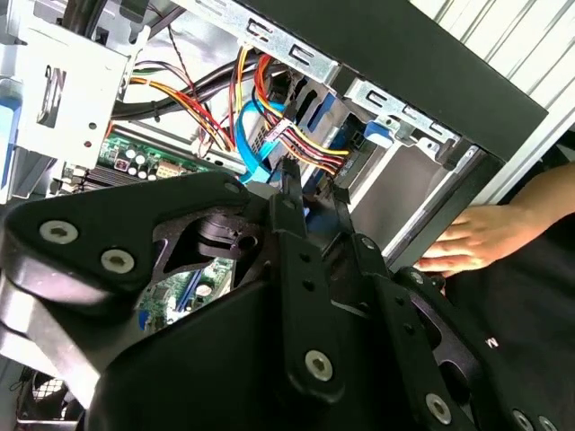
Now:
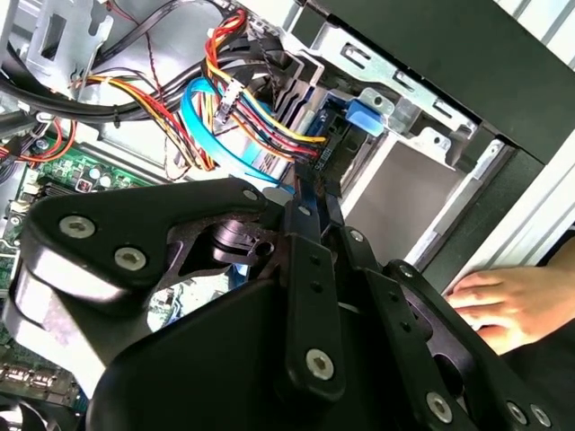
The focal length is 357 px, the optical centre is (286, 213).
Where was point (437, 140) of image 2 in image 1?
[429, 145]
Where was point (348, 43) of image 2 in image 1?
[371, 91]
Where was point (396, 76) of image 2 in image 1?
[404, 110]
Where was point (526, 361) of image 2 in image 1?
[484, 274]
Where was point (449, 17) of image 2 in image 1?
[446, 70]
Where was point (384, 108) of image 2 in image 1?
[392, 126]
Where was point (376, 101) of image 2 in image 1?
[387, 122]
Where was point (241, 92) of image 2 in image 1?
[288, 125]
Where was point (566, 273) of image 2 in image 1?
[522, 208]
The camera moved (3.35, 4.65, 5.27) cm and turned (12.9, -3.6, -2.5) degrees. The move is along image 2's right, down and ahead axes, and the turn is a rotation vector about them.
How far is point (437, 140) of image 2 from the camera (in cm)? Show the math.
In image 1: (429, 145)
Lens distortion: small
Without the rotation = (429, 145) rotated by (-12.9, 3.6, 2.5) degrees = (454, 232)
Disparity in y = 232 - 140 = 92 px
Pixels from centre = 232 - 213 = 19 px
Depth = (focal length · move down - pixels from centre · move ahead) / disparity = (357 · 4.65 - 19 · 5.27) / 92 = (1660.05 - 100.13) / 92 = 1559.92 / 92 = 17.0 cm
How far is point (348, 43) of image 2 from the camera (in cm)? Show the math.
In image 1: (371, 91)
Lens distortion: small
Without the rotation = (371, 91) rotated by (-12.9, 3.6, 2.5) degrees = (394, 179)
Disparity in y = 179 - 43 = 136 px
Pixels from centre = 179 - 213 = -34 px
Depth = (focal length · move down - pixels from centre · move ahead) / disparity = (357 · 4.65 - (-34) · 5.27) / 136 = (1660.05 - (-179.18)) / 136 = 1839.23 / 136 = 13.5 cm
